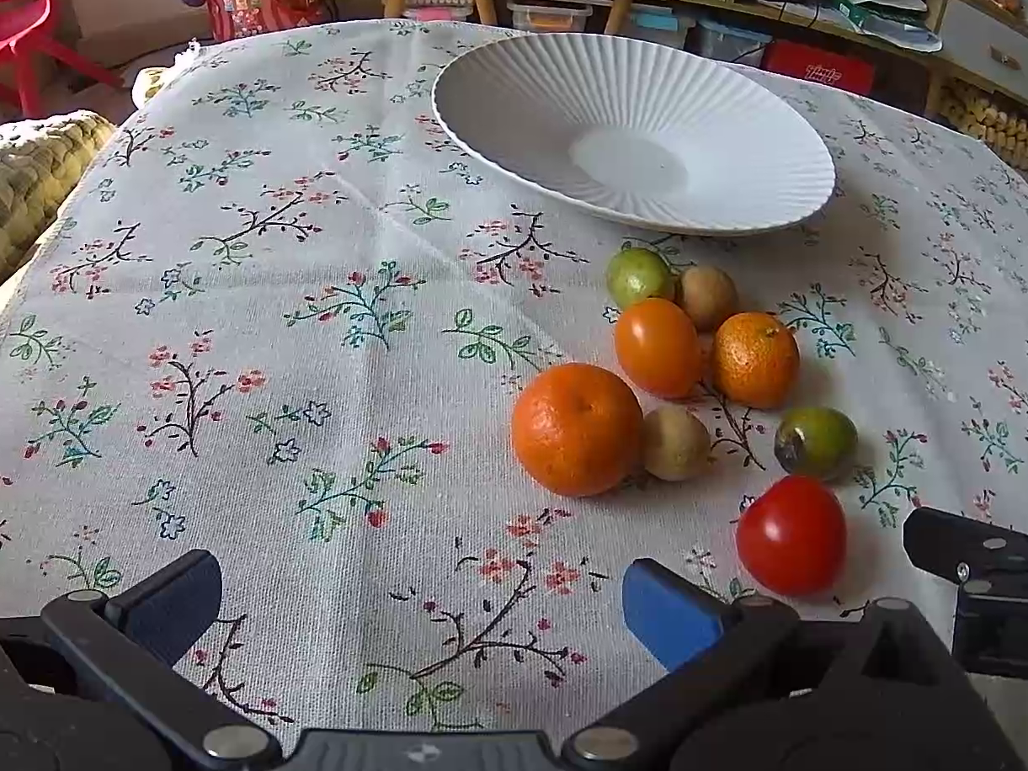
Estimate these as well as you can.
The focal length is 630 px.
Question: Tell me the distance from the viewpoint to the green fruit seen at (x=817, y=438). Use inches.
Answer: Close to 7.1 in.

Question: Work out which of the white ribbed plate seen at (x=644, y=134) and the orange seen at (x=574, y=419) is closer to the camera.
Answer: That's the orange.

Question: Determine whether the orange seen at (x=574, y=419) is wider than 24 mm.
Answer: Yes.

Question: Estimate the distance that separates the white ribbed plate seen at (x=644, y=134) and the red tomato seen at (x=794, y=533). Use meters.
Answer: About 0.254 m.

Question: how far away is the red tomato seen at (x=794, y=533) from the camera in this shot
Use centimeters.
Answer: Roughly 15.5 cm.

